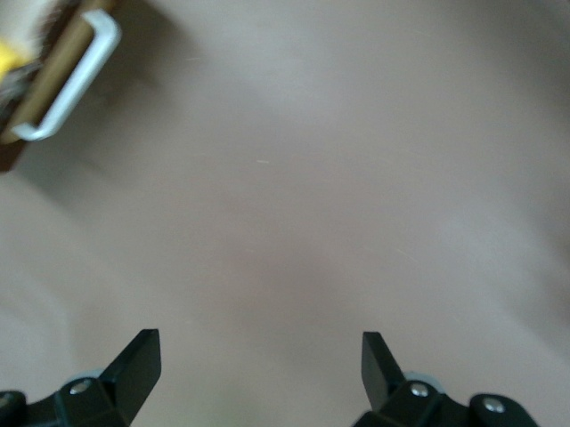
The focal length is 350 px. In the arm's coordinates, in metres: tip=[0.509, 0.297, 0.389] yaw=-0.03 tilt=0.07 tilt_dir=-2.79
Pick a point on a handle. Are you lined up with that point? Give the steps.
Handle: at (105, 28)
Spot straight below the gripper: (294, 216)
Offset right in the picture ≈ -0.201 m
Offset up in the picture ≈ 0.233 m
Picture right, in the arm's axes = (cos(yaw), sin(yaw)) = (cos(-0.03), sin(-0.03)) = (1.000, -0.030)
Picture up, in the arm's axes = (-sin(yaw), cos(yaw)) = (0.030, 1.000)
Move = offset right * picture right + offset up * picture up = -0.201 * (1.000, -0.030) + 0.233 * (0.030, 1.000) = (-0.194, 0.239) m
Goal = tip + move = (0.509, 0.297) + (-0.194, 0.239) = (0.315, 0.536) m
Distance to move = sqrt((-0.194)^2 + 0.239^2) = 0.308 m
Lined up (within 0.02 m)? 0.308 >= 0.02, so no
